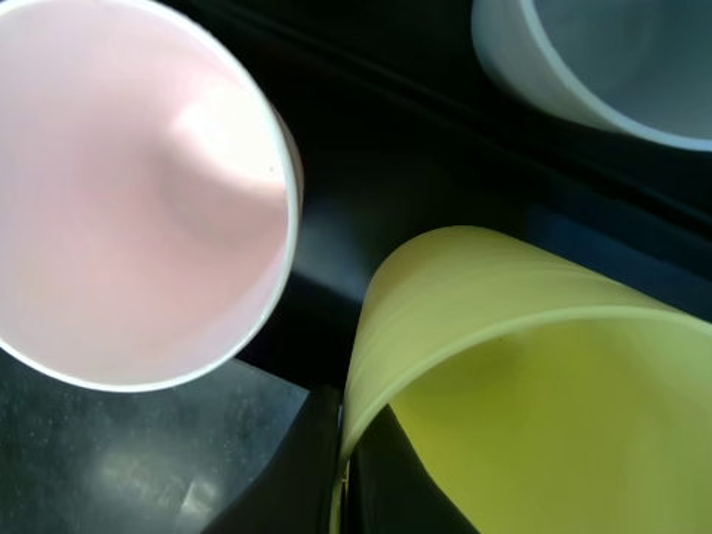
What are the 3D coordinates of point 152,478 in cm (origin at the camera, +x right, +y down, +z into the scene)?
(-8.8, 9.1, 20.0)

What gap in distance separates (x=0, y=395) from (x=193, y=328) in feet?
0.45

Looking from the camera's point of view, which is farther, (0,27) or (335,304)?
(335,304)

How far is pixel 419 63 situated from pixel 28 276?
0.13 metres

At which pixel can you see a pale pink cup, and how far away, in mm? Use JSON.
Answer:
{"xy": [101, 193], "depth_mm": 139}

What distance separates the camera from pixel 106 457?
0.20 metres

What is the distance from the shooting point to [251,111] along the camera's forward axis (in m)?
0.16

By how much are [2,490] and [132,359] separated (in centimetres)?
16.4

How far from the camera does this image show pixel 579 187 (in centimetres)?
17.0

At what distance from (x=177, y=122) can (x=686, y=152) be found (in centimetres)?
17.1

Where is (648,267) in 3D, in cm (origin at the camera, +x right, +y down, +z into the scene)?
(10.2, 0.0, 17.6)

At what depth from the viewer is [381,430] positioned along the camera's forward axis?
0.252 feet

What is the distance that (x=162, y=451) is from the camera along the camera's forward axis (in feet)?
0.65

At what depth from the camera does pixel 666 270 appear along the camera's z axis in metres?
0.18

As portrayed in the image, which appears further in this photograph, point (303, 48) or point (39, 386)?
point (39, 386)

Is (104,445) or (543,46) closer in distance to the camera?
(543,46)

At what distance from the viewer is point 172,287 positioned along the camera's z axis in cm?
14.0

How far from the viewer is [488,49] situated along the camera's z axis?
0.460 ft
